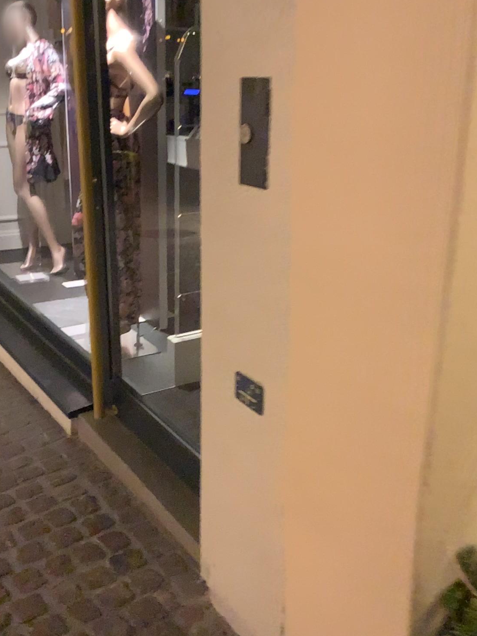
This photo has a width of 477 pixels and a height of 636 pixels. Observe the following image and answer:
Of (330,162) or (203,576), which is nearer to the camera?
(330,162)

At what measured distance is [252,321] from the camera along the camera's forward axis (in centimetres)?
151

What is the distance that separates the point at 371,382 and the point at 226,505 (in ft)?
2.41

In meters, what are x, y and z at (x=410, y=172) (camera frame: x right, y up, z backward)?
(0.25, 0.21, -1.00)

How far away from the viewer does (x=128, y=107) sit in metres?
2.38

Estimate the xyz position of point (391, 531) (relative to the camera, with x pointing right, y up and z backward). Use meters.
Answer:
(0.26, -0.37, -1.19)

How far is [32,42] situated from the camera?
14.4 feet

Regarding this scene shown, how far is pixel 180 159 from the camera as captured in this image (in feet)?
8.05

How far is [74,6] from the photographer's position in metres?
2.22

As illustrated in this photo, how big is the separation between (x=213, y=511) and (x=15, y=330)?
2.25 meters

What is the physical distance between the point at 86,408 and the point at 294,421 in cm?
161

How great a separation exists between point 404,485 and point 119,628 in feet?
3.42

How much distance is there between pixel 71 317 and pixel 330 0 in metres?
2.68

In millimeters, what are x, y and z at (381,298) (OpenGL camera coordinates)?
(230, 32, -1110)

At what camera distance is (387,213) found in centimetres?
106

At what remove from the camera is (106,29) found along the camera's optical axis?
227cm

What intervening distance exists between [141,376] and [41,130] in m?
2.26

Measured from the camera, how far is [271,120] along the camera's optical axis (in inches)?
51.7

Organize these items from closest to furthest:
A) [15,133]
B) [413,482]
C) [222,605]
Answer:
[413,482] < [222,605] < [15,133]

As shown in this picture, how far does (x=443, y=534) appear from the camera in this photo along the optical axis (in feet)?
3.74

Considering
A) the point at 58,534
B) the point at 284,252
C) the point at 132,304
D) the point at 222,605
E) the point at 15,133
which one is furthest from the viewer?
the point at 15,133

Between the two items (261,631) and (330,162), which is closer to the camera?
(330,162)
